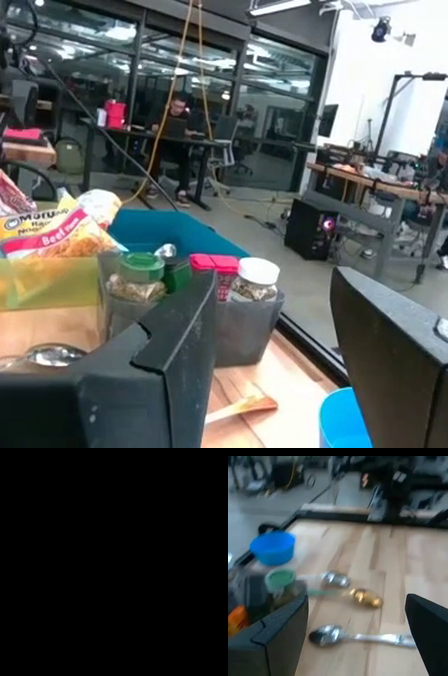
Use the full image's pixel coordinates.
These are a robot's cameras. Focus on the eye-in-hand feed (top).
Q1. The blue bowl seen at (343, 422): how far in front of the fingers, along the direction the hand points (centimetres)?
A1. Roughly 16.7cm.

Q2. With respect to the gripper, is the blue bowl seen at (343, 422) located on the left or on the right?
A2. I'd say right.

